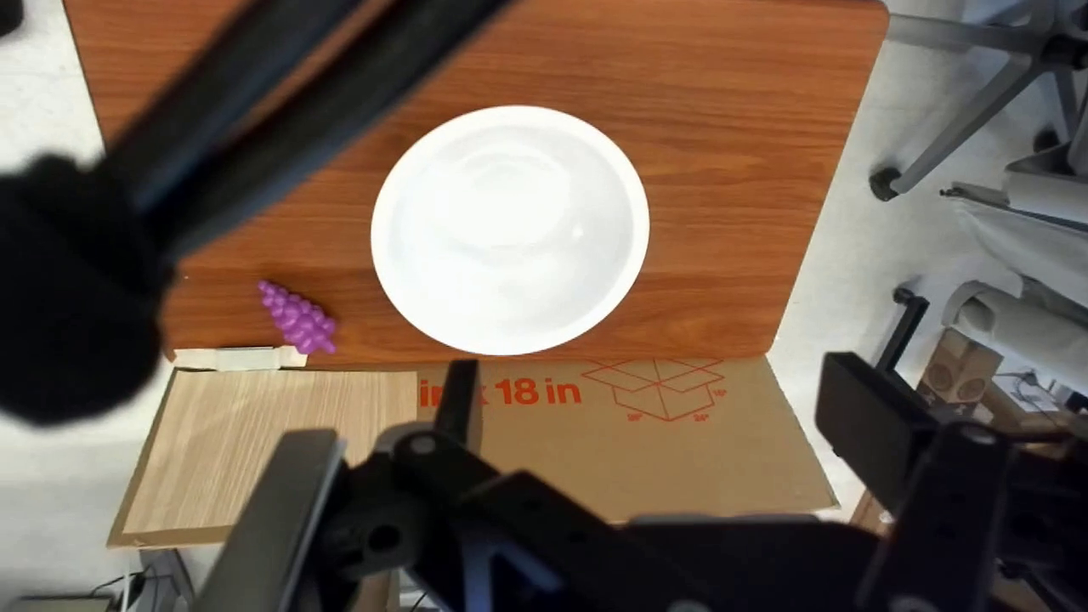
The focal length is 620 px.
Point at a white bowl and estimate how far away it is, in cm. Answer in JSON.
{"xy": [509, 247], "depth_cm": 54.3}
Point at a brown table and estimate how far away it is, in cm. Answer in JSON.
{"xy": [723, 102], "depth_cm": 49.8}
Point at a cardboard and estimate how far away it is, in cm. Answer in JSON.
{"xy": [732, 459], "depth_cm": 57.1}
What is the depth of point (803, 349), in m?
1.619
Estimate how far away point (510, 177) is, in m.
0.506
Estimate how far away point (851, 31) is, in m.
0.479
